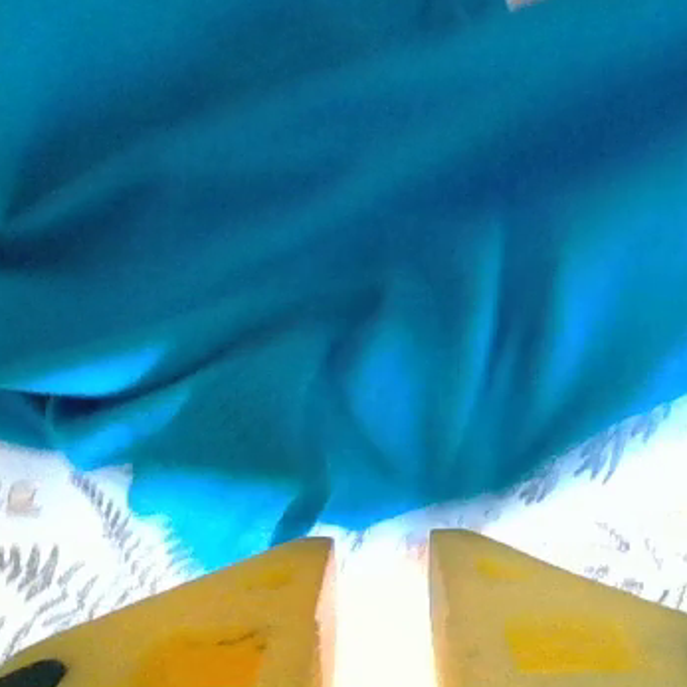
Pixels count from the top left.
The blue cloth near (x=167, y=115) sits 21.5 cm from the gripper's fingertips.
